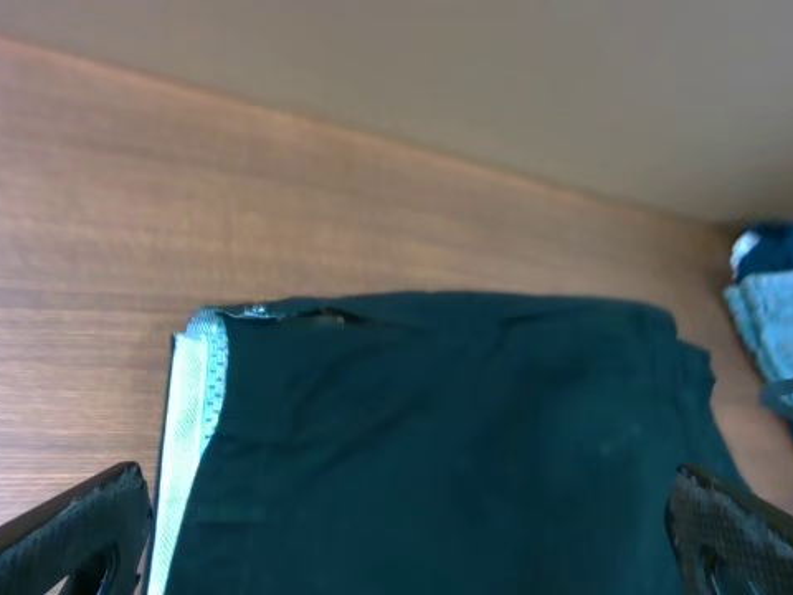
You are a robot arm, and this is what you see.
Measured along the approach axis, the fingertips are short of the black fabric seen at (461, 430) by 25 cm.
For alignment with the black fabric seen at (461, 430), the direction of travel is right.
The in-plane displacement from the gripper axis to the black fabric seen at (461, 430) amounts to 4 cm right and 19 cm down.
